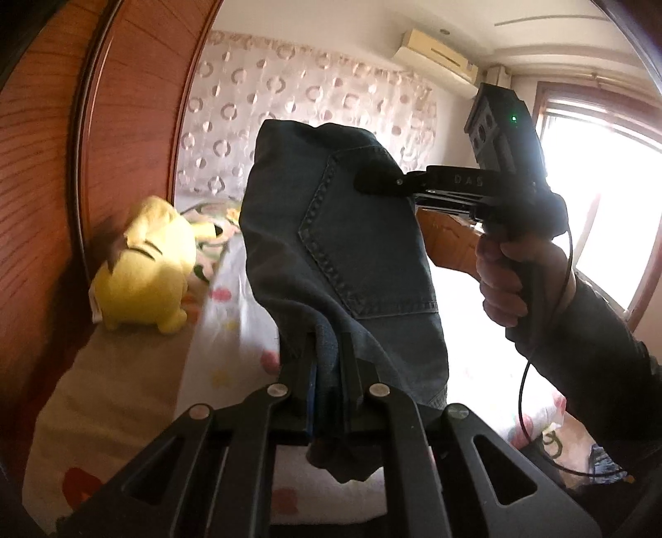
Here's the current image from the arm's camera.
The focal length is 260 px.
### which is nearer, the surface at <326, 401> or the surface at <380, 129>
Answer in JSON.
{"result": "surface at <326, 401>"}

### How long would a straight line from the surface at <205, 388> to the surface at <326, 401> be? Report lengths in inches. Answer in JSON.
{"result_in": 6.7}

### Does the surface at <160, 403> or the surface at <205, 388> sit farther from the camera? Answer in JSON.
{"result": "surface at <160, 403>"}

### how far is the surface at <160, 403> from the surface at <435, 236> in real life
Report lengths in inches. Answer in JSON.
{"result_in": 89.3}

### I want the one farther from the camera, the surface at <435, 236> or the surface at <174, 126>. Answer in JSON.
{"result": "surface at <435, 236>"}

### Camera-to-surface at <457, 315> range? Report lengths in inches. Answer in JSON.
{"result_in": 18.3}

